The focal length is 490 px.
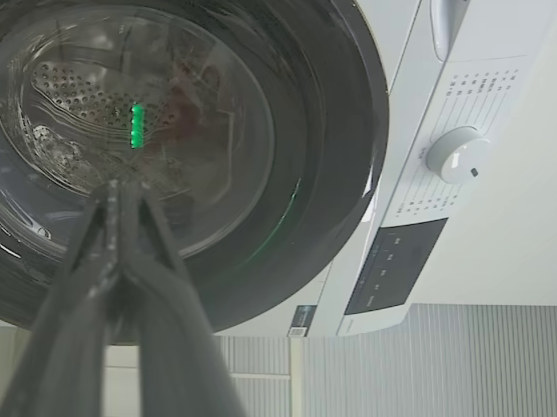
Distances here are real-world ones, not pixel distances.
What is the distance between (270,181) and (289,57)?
135mm

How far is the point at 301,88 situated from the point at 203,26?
100 mm

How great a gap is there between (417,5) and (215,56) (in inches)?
6.60

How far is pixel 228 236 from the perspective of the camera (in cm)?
54.9

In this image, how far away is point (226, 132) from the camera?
19.70 inches

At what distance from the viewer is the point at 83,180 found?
53.3 centimetres

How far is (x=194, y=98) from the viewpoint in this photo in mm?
479

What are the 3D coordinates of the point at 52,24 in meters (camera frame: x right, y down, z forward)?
(-0.186, -0.157, 0.377)

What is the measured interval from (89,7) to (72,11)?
0.050ft

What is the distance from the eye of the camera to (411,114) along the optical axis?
520mm

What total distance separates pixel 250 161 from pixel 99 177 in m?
0.173

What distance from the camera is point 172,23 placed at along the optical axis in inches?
15.75

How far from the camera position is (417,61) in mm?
476

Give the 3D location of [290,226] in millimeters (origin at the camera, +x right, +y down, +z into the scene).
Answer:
(10, 18, 529)

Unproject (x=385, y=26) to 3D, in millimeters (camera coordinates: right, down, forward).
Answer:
(87, -153, 439)

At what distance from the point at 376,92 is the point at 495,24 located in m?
0.129

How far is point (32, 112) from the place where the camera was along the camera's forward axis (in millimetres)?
467

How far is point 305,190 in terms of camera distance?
0.507 m
